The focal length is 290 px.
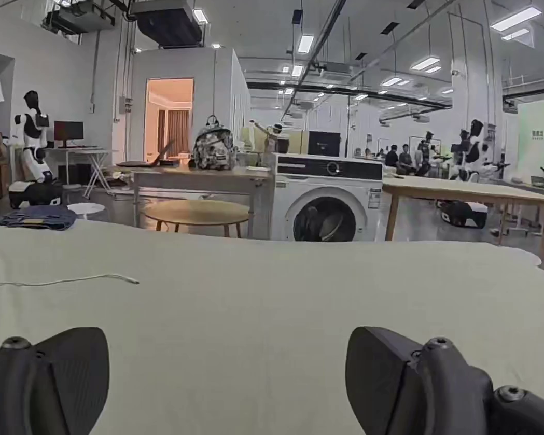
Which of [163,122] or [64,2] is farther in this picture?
[163,122]

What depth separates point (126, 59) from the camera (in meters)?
5.345

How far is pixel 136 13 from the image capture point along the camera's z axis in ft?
13.534

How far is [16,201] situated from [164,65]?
4580 millimetres

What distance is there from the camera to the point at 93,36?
4775 millimetres

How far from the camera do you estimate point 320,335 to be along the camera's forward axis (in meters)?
0.512

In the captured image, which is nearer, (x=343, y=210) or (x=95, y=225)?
(x=95, y=225)

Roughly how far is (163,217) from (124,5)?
534.1cm

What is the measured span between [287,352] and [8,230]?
947mm

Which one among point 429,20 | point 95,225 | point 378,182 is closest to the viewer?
point 95,225

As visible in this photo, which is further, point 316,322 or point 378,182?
point 378,182

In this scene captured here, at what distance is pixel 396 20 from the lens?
711.3 cm

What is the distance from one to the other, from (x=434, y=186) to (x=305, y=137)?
662.0 centimetres

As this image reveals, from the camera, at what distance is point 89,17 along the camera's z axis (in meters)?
4.006

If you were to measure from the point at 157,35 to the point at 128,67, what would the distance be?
116.8 centimetres

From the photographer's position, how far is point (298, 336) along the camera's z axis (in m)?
0.505

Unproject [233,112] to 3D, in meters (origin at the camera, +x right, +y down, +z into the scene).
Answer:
(-0.874, -2.462, 6.601)

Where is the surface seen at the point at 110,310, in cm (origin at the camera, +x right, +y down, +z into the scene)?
(-29.9, 18.3, 48.7)

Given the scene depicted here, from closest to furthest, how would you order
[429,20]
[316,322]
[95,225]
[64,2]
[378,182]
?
[316,322]
[95,225]
[378,182]
[64,2]
[429,20]

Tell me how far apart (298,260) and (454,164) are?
5429mm

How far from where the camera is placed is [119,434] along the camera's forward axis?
253 millimetres

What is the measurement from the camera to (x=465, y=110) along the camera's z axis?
5518mm

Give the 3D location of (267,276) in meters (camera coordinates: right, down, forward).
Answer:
(-0.008, 0.149, 0.740)
